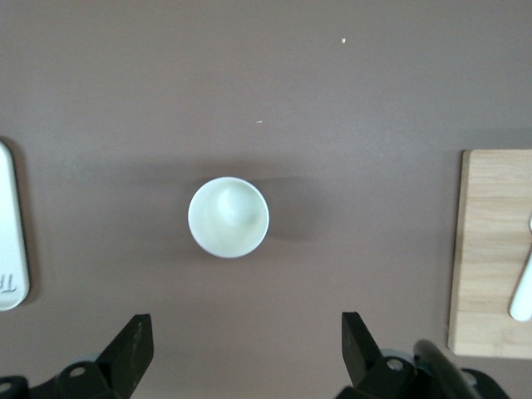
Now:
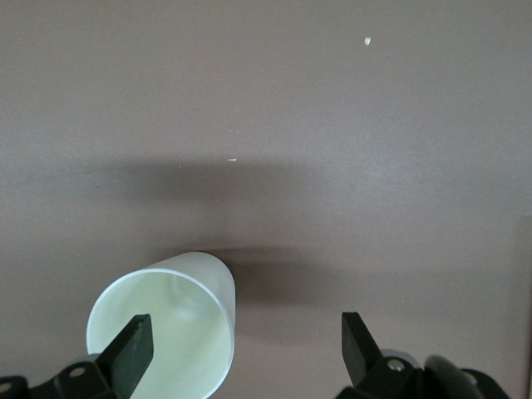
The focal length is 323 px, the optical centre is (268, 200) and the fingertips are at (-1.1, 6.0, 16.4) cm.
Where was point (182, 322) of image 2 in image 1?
[227, 227]
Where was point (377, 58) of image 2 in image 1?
[350, 51]
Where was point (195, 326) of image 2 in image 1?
[237, 227]
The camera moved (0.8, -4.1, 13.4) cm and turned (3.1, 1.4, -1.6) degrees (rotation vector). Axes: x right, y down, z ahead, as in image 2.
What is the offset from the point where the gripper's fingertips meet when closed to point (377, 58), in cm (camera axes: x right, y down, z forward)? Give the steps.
In image 1: (350, 51)
Lens distortion: small
Corrected for the turn = (350, 51) rotated by (-3.1, -1.4, 1.6) degrees = (344, 75)
Parallax in x = 344 - 377 = -33 px
Pixels from centre = 344 - 268 = 76 px
Depth = (focal length × move right - pixels from centre × move ahead) / parallax = (323 × 0.8 - 76 × 13.4) / (-33) = (258.4 - 1018.4) / (-33) = -760 / (-33) = 23.0 cm
Right of the camera ≈ 7.9 cm
Down from the camera ≈ -10.3 cm
From the fingertips = (right, down, depth) - fingertips = (7.9, -10.3, 23.0) - (-1.1, 6.0, 16.4) = (9.0, -16.3, 6.6) cm
Between the fingers? no
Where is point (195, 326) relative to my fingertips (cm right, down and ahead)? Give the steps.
In image 1: (237, 227)
Lens distortion: small
Corrected for the turn = (237, 227) rotated by (-3.1, -1.4, 1.6) degrees = (228, 244)
Parallax in y = 244 - 326 = -82 px
Pixels from centre = 244 - 200 = 44 px
Depth = (focal length × move down - pixels from centre × move ahead) / parallax = (323 × (-4.1) - 44 × 13.4) / (-82) = (-1324.3 - 589.6) / (-82) = -1913.9 / (-82) = 23.3 cm
Right of the camera = (x - centre x) × depth / focal length = (195 - 268) × 23.3 / 323 = -5.3 cm
Down from the camera = (y - centre y) × depth / focal length = (326 - 200) × 23.3 / 323 = 9.1 cm
From the fingertips = (right, down, depth) - fingertips = (-5.3, 9.1, 23.3) - (-1.1, 6.0, 16.4) = (-4.2, 3.1, 6.9) cm
Between the fingers? no
